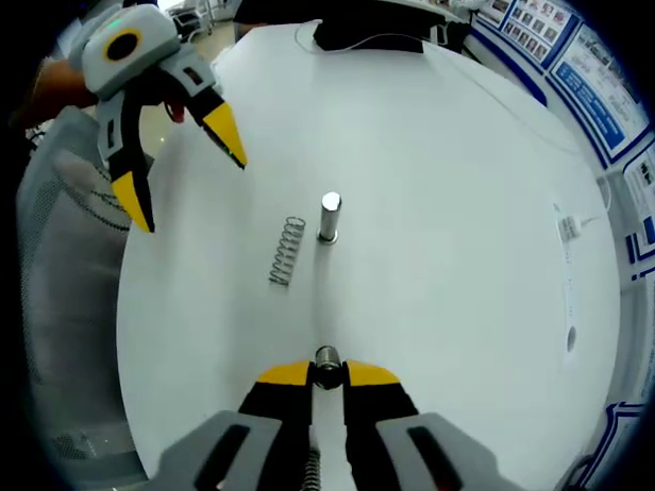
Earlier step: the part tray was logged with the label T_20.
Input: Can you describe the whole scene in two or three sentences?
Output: A wide-angle view looks across a white table with a coiled spring lying beside a shiny upright metal cylinder. A gripper with yellow and black fingers at the bottom holds a small metal part, and a similar gripper is at the upper left. Grey mesh chair-like material is on the left, and blue and white posters are on the right.
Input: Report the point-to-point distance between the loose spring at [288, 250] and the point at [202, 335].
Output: About 0.102 m.
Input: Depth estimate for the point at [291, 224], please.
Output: Close to 0.182 m.
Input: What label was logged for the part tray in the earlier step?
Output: T_20
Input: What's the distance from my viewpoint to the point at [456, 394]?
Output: Approximately 0.144 m.
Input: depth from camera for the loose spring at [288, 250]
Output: Somewhere near 0.176 m.
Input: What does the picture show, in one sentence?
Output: It shows a white tabletop with a metal spring and an upright metal pin on it, while yellow-tipped grippers reach in from the bottom and the upper left.
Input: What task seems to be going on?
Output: Grippers seem to be handling or assembling small metal parts and a spring.
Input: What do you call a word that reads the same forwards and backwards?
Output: A palindrome
